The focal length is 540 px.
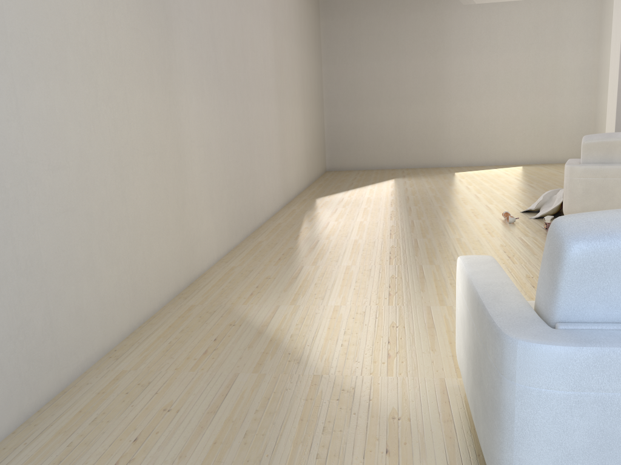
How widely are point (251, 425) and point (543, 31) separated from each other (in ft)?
35.3

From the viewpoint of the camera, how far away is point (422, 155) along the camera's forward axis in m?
11.3

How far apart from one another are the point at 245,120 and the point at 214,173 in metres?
1.16

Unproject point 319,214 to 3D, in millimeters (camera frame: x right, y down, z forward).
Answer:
(104, -212, 6371)

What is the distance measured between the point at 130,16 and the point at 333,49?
8.65 metres

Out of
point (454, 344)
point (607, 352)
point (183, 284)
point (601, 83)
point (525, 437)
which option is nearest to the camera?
point (607, 352)

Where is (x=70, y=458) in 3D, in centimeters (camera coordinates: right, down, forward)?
(-83, 78, 185)

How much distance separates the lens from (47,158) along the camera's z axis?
2262 millimetres

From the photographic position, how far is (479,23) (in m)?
10.6

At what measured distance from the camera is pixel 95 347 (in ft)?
8.53

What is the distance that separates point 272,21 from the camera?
6.60m

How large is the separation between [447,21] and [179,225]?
8.94 m

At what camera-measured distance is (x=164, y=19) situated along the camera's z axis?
11.3 feet

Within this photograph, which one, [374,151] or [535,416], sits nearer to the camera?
[535,416]

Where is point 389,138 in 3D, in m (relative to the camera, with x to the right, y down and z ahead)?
(1.67, -1.99, 11.33)

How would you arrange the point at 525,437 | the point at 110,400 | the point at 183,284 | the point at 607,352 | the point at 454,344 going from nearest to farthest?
the point at 607,352 < the point at 525,437 < the point at 110,400 < the point at 454,344 < the point at 183,284

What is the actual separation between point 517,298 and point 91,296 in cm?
194

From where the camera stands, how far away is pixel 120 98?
2882 mm

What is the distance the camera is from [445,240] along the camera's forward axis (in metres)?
4.77

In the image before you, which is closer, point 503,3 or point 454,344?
point 454,344

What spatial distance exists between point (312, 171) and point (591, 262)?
844 cm

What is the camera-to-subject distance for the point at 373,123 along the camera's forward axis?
11316mm
